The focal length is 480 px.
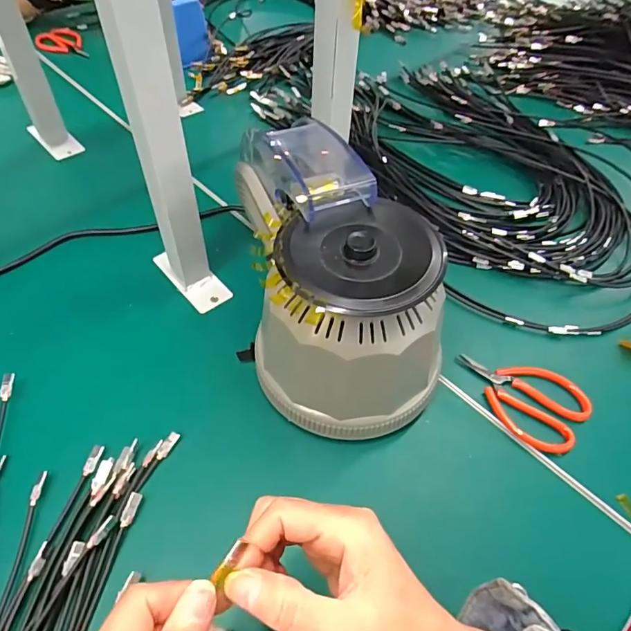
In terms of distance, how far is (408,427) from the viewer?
0.41 metres

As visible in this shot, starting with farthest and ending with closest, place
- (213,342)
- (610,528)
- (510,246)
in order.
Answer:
(510,246), (213,342), (610,528)

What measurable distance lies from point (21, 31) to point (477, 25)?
842mm

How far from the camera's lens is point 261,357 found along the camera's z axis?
0.41 m

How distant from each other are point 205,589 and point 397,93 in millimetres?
760

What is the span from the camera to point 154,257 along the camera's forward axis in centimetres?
52.3

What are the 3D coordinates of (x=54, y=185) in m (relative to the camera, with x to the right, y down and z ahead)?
(-0.340, -0.170, 0.624)

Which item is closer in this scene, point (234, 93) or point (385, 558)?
point (385, 558)

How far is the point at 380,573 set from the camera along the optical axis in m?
0.21

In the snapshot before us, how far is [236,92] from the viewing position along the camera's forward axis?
2.514 ft

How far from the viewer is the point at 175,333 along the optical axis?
46.5 cm

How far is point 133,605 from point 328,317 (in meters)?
0.19

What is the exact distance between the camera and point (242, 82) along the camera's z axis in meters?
0.78

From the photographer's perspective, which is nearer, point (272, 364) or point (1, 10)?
point (272, 364)

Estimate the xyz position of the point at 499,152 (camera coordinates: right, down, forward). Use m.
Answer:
(0.255, -0.225, 0.664)

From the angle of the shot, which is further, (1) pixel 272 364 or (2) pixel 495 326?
(2) pixel 495 326

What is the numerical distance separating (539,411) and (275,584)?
0.969 feet

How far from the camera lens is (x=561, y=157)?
0.63 meters

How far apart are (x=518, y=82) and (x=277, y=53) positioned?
1.332ft

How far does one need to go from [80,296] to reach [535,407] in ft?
1.47

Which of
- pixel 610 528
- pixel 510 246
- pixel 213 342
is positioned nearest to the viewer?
pixel 610 528

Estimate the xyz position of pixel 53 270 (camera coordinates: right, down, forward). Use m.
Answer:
(-0.278, -0.048, 0.509)

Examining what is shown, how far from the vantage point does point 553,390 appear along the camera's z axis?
427mm
